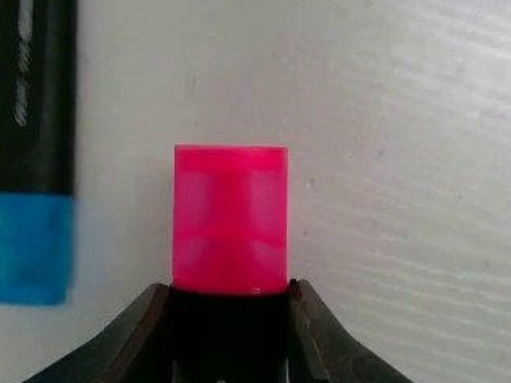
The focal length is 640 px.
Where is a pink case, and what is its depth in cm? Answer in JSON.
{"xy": [228, 186], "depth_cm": 13.4}
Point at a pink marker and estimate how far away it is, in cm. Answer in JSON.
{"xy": [228, 305], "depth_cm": 13.4}
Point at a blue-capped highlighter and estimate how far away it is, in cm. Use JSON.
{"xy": [32, 72], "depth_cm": 17.9}
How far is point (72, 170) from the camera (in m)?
0.19
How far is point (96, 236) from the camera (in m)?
0.19
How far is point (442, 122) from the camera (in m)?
0.18
